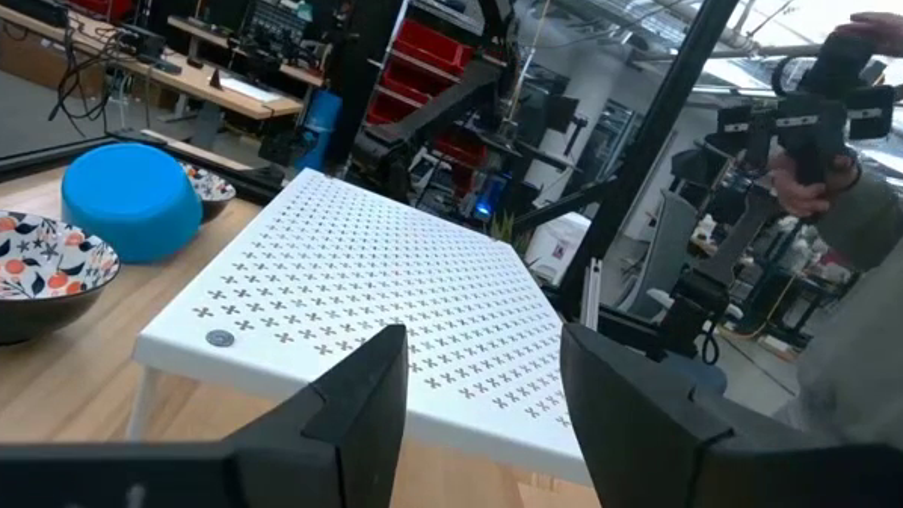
The glossy floral bowl @ (38, 268) is located thirty-eight centimetres from the end effector's fingertips.
Along the gripper's pointing direction, the blue mini bowl @ (132, 200) lies ahead of the fingertips by thirty-three centimetres.
The left/right gap between the gripper fingers and the blue mini bowl @ (132, 200) measures twenty-nine centimetres to the left.
